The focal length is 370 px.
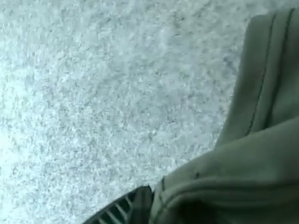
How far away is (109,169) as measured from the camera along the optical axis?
224 mm

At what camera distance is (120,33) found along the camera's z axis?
235 millimetres

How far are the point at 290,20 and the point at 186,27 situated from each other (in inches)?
2.69

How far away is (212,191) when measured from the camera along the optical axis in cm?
11.7

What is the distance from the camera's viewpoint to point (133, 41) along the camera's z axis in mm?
227

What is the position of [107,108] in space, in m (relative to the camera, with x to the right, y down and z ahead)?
(-0.026, -0.002, 0.232)

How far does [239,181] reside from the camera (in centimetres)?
11.5

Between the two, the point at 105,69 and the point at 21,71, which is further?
the point at 21,71

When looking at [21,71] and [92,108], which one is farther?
[21,71]

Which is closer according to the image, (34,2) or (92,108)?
(92,108)

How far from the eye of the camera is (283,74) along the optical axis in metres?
0.148

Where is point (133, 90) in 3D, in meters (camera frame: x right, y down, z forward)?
(-0.009, -0.013, 0.221)

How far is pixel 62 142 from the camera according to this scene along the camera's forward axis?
25.3 cm

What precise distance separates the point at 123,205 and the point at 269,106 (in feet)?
0.235

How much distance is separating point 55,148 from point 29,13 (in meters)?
0.111

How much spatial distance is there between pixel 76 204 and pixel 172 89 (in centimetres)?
9.9

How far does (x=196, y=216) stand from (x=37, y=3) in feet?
0.770

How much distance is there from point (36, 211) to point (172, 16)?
161mm

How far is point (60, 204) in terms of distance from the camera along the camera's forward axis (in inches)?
9.66

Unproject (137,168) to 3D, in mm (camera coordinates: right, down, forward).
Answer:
(-7, 32, 211)

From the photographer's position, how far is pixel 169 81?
0.206 metres

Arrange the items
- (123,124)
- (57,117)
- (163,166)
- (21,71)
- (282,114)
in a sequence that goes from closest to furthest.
(282,114) < (163,166) < (123,124) < (57,117) < (21,71)

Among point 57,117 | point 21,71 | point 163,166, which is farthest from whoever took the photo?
point 21,71
